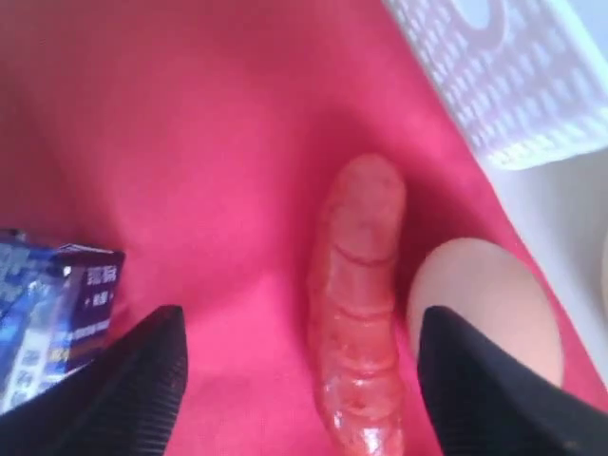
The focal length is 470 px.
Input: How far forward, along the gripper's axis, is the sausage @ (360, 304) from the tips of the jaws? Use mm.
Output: Roughly 22 millimetres.
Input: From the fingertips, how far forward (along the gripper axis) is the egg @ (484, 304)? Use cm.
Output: Roughly 0.9 centimetres.
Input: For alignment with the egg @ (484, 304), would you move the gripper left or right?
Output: Right.
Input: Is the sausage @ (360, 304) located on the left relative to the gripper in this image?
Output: Nope.
